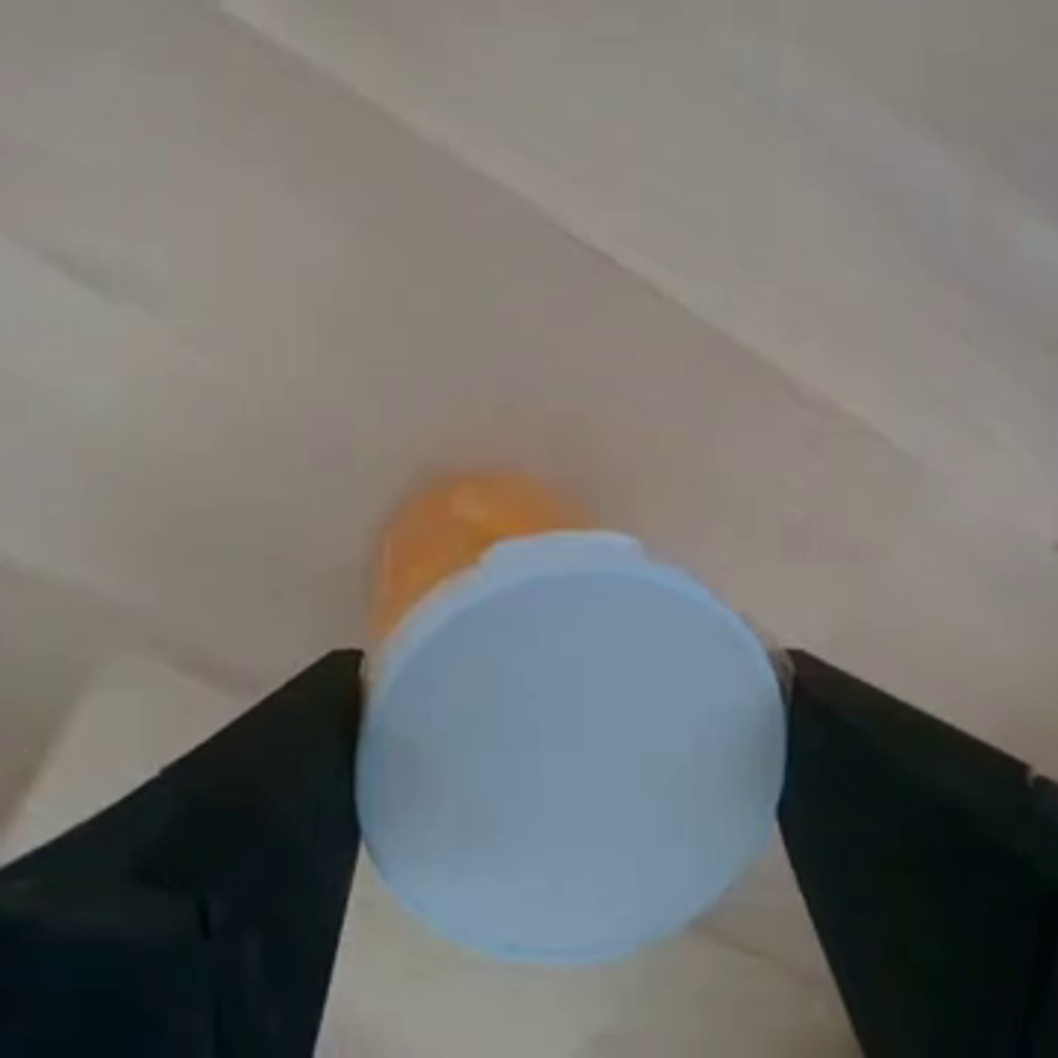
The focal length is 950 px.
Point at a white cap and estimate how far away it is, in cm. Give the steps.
Position in the image: (571, 739)
Opposite edges: (570, 533), (570, 962)
Span in pixels = 962 - 533 = 429 px
Actual span ≈ 4.6 cm
Distance = focal length · actual span / span in pixels = 950 · 4.6 / 429 = 10.2 cm
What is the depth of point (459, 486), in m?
0.162
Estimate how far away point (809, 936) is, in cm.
18.3
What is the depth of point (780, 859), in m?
0.179
